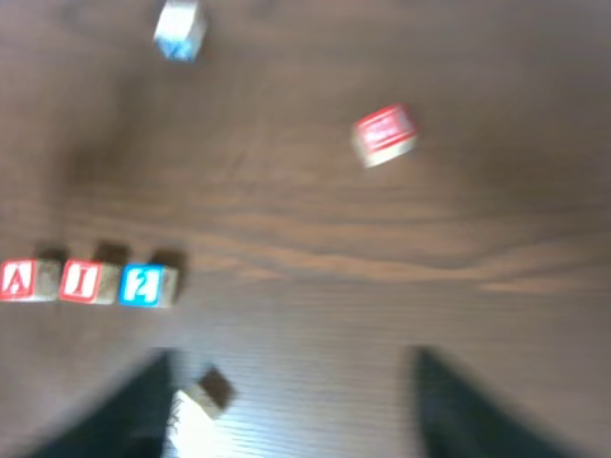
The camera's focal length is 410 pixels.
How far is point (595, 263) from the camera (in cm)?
30.1
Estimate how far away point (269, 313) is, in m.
0.323
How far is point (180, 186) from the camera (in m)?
0.354
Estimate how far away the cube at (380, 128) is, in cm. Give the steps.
Actual size ≈ 3.7 cm
Endpoints: (373, 113), (393, 157)
Apparent size = sqrt((393 - 373)^2 + (157 - 113)^2) = 48 px
Depth = focal length * actual size / apparent size = 410 * 3.7 / 48 = 31.6 cm
